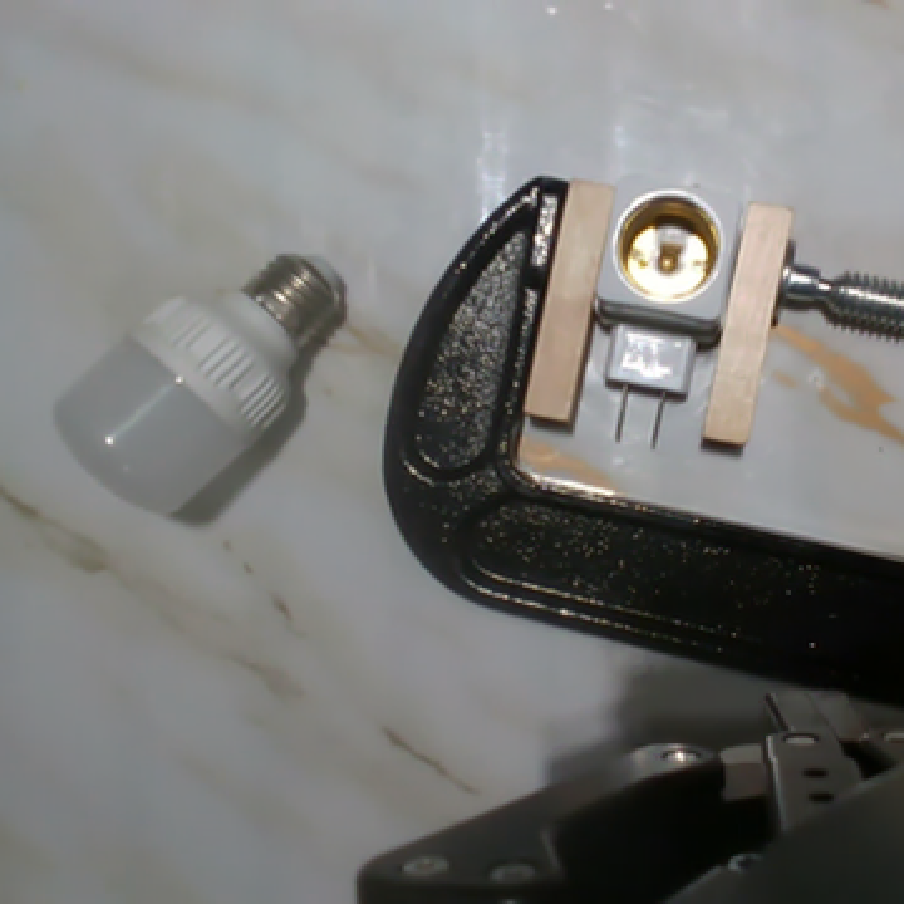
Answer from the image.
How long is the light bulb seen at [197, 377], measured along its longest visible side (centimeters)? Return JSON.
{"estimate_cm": 9.2}

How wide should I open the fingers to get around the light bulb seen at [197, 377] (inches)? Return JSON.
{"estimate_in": 1.9}

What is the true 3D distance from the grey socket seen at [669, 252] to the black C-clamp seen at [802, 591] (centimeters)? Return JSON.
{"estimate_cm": 11.6}

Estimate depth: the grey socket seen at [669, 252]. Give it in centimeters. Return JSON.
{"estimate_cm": 35.2}

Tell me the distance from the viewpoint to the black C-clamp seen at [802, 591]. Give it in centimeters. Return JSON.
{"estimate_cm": 36.3}

